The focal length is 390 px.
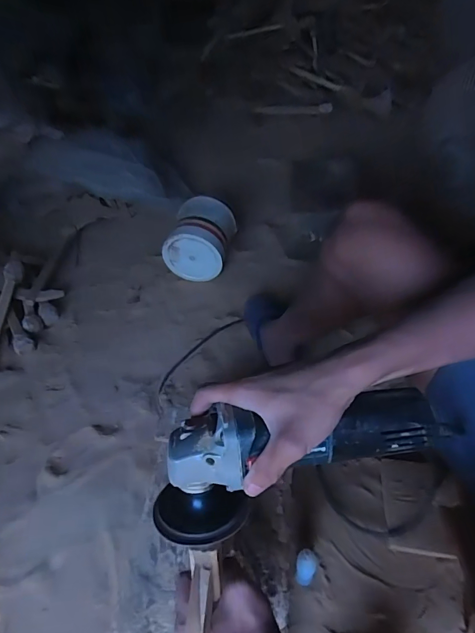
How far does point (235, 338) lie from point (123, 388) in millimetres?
307

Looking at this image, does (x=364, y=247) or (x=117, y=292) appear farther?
(x=117, y=292)

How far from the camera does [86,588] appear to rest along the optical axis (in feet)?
2.11

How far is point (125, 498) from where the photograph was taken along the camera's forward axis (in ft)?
2.43

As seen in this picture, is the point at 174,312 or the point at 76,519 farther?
the point at 174,312

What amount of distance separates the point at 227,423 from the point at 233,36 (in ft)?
5.71

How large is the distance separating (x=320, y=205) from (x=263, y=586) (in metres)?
0.94

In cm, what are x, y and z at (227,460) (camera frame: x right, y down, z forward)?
(-0.9, 12.4, 33.7)

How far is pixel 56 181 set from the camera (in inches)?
49.02

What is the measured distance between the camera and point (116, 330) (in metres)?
1.06

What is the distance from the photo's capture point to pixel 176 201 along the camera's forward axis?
1413mm

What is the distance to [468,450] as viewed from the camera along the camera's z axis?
1.519ft

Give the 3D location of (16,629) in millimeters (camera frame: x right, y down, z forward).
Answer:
(-346, 490, 602)

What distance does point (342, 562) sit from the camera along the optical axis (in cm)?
62.9

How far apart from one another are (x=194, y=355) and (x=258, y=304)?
21.0cm

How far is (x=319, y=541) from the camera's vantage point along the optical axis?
67.0 cm

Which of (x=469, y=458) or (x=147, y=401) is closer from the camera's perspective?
(x=469, y=458)

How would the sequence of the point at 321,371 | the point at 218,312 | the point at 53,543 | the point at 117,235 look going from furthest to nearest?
the point at 117,235
the point at 218,312
the point at 53,543
the point at 321,371

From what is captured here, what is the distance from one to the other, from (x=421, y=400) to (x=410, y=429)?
0.03m

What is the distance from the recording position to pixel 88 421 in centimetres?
86.2

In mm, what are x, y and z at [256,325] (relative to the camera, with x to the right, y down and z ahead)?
(44, 21, 907)

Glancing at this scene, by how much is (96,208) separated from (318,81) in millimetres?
1111

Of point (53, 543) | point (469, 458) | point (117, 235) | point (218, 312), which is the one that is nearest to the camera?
point (469, 458)
